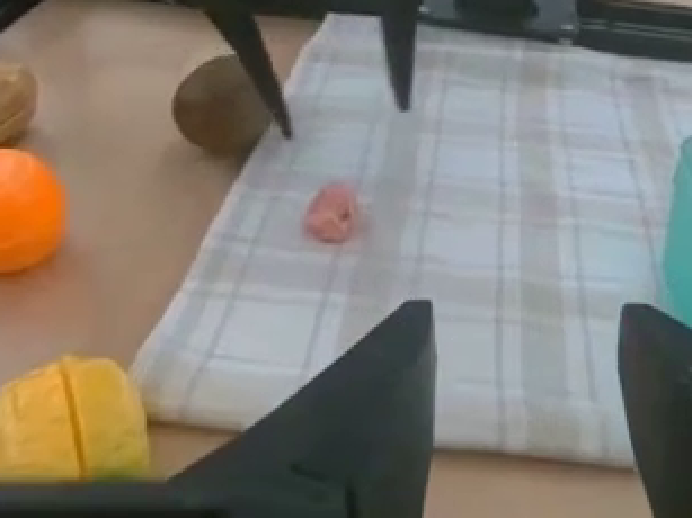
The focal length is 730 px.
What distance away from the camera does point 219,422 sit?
0.288 metres

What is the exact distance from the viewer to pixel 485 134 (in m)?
0.445

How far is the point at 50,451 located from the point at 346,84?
1.035ft

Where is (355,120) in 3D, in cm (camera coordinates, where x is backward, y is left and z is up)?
(-45.3, -0.7, 8.6)

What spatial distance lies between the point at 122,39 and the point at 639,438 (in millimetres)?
520

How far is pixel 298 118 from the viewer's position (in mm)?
455

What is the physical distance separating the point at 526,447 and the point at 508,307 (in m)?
0.076

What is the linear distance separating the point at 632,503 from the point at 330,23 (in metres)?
0.409

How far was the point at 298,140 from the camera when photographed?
0.435m

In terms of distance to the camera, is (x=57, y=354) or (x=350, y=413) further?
(x=57, y=354)

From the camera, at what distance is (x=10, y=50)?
524 millimetres

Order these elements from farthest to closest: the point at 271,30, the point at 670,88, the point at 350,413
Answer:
the point at 271,30, the point at 670,88, the point at 350,413

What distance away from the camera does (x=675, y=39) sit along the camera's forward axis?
52.7 centimetres

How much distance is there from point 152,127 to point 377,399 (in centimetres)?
40.5

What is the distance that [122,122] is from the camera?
456mm

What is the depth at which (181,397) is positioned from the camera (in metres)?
0.292

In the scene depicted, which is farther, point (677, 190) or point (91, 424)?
point (677, 190)

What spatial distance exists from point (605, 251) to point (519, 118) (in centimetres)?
13.2

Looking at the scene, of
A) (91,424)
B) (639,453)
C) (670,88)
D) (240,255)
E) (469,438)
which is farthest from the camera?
(670,88)

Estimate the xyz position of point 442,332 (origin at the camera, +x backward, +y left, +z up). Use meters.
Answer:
(-0.322, -0.044, -0.032)

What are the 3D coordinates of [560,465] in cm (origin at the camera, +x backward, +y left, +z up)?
(-27.6, -8.3, -7.9)

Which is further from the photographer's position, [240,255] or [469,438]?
[240,255]

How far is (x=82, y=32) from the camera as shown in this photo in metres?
0.548
